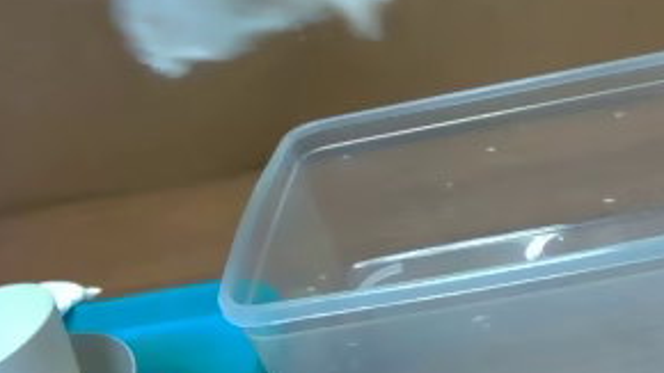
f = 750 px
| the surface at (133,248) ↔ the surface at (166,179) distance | 11 cm. |
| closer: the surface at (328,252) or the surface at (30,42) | The surface at (328,252). |
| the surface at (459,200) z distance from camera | 46 cm. |
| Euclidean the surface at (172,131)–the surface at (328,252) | 27 cm. |
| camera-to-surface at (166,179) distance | 70 cm. |
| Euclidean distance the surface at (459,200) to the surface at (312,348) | 18 cm. |
